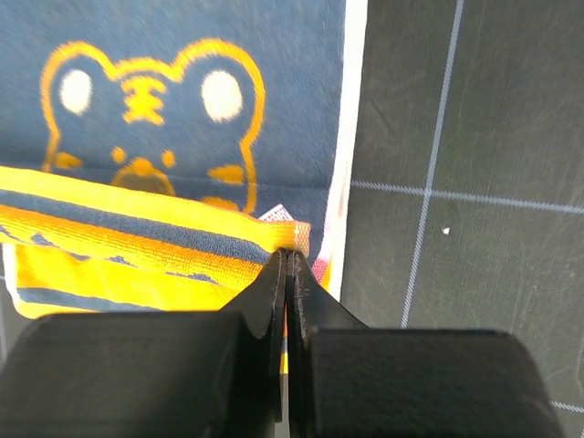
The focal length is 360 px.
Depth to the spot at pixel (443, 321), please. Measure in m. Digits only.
0.203
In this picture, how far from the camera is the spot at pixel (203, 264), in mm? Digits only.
167
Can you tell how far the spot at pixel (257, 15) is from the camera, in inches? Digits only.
7.3
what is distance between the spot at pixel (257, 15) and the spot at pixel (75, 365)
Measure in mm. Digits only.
196
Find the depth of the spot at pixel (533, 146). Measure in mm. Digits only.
174
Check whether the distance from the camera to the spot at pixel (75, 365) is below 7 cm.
yep
